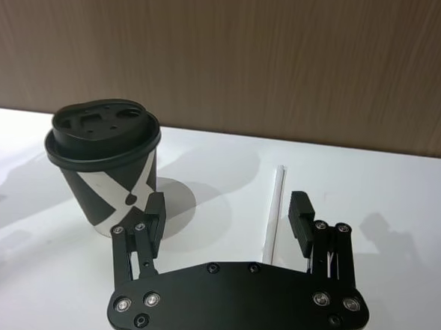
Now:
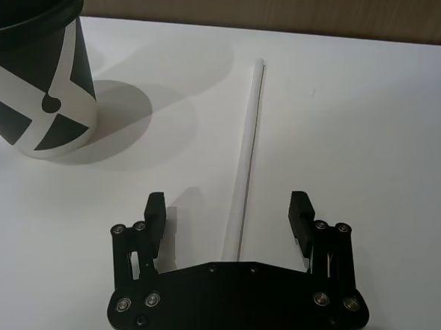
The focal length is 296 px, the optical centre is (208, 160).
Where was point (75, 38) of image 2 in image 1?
[153, 158]
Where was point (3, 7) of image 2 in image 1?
[118, 143]
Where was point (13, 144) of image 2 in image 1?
[95, 225]
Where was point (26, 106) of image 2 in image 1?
[115, 200]
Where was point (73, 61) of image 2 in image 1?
[149, 172]
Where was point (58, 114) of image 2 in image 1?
[133, 206]
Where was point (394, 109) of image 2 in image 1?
[395, 211]
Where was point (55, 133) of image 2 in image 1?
[128, 219]
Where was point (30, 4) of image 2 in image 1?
[133, 140]
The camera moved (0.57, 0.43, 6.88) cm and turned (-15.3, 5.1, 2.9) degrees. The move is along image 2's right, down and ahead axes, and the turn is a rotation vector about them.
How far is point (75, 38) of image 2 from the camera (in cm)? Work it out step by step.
In image 1: (153, 158)
Lens distortion: small
Without the rotation = (153, 158) rotated by (15.3, -5.1, -2.9) degrees = (120, 80)
Disparity in x = 120 - 75 = 45 px
Pixels from centre = 120 - 208 = -88 px
Depth = (focal length * move right - pixels from centre * move ahead) / disparity = (296 * 0.57 - (-88) * 6.88) / 45 = (168.72 - (-605.44)) / 45 = 774.16 / 45 = 17.2 cm
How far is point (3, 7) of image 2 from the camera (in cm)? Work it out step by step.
In image 1: (118, 143)
Lens distortion: small
Without the rotation = (118, 143) rotated by (15.3, -5.1, -2.9) degrees = (80, 64)
Disparity in x = 80 - 3 = 77 px
Pixels from centre = 80 - 208 = -128 px
Depth = (focal length * move right - pixels from centre * move ahead) / disparity = (296 * 0.57 - (-128) * 6.88) / 77 = (168.72 - (-880.64)) / 77 = 1049.36 / 77 = 13.6 cm
